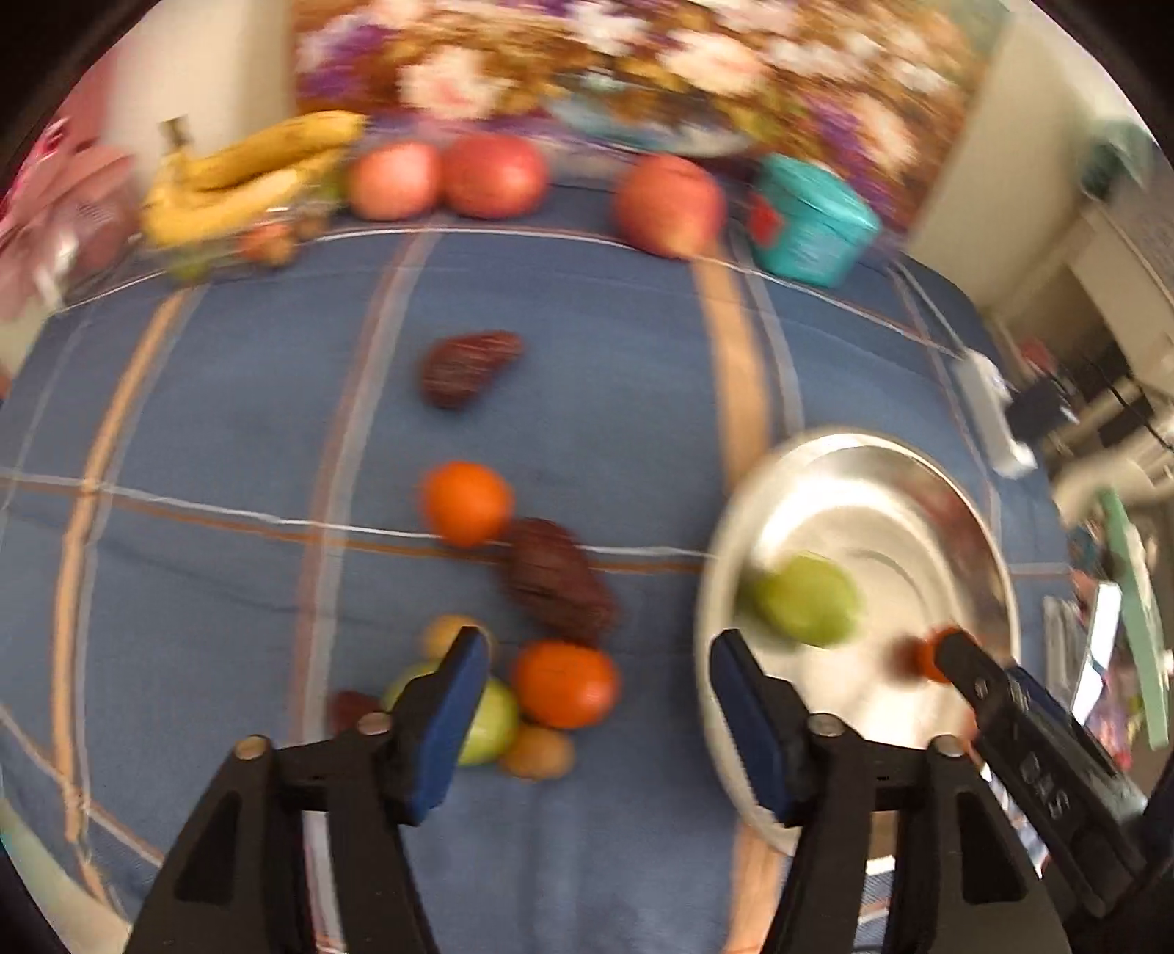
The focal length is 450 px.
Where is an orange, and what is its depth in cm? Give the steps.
Position in the image: (467, 501)
Edges: (467, 461), (467, 547)
Size in the image = 547 − 461 = 86 px
Real size ≈ 3.5 cm
Distance = focal length × real size ÷ size in the image = 450 × 3.5 ÷ 86 = 18.3 cm
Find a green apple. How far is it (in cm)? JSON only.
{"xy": [808, 601], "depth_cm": 18.3}
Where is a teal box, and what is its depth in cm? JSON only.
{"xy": [808, 223], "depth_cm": 25.0}
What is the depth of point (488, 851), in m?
0.15
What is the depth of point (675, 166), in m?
0.23
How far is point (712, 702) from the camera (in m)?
0.16
